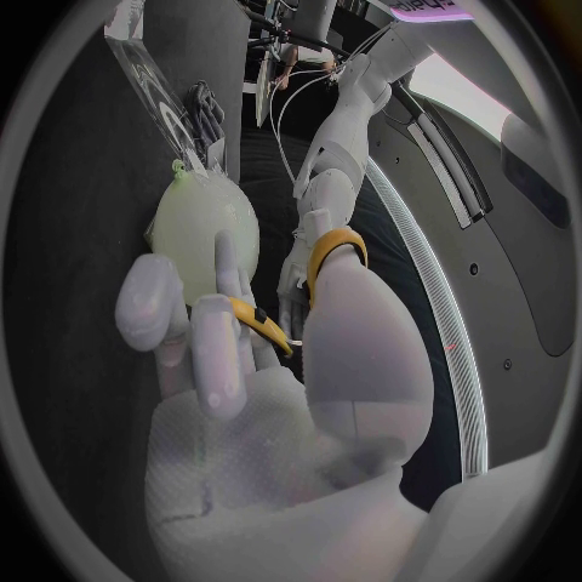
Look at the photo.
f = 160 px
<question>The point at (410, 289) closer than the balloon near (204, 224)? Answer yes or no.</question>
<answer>no</answer>
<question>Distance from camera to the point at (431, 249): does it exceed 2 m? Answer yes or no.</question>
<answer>no</answer>
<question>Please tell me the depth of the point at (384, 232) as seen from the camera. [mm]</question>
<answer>1424 mm</answer>
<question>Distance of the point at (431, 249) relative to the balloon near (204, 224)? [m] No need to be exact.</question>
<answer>1.73 m</answer>
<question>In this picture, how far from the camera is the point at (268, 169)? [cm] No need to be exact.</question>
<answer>145 cm</answer>
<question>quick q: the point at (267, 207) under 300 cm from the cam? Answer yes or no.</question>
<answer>yes</answer>
